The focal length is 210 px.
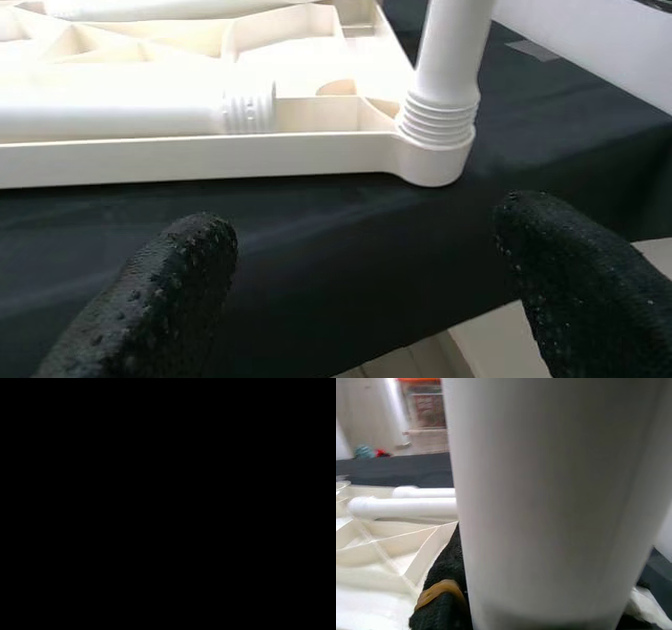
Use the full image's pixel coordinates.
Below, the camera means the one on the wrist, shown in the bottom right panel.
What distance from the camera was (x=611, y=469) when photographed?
39mm

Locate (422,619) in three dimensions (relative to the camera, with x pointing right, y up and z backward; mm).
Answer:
(-23, -33, -61)

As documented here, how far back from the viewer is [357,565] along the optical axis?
21.9cm

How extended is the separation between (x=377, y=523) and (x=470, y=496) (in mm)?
271

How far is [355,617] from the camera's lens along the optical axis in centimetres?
17.9

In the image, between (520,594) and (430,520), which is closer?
(520,594)

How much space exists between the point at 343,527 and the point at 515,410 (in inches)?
11.73

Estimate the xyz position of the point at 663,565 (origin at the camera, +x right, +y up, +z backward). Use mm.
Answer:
(198, -77, -264)

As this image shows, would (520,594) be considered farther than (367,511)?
No

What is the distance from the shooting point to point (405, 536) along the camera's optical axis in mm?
254

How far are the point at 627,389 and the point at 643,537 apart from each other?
34 mm

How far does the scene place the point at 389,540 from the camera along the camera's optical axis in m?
0.25

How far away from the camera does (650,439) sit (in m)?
0.04

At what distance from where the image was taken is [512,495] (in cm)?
4.4

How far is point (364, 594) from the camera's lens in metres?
0.20

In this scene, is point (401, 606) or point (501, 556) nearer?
point (501, 556)

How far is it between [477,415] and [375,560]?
241 millimetres
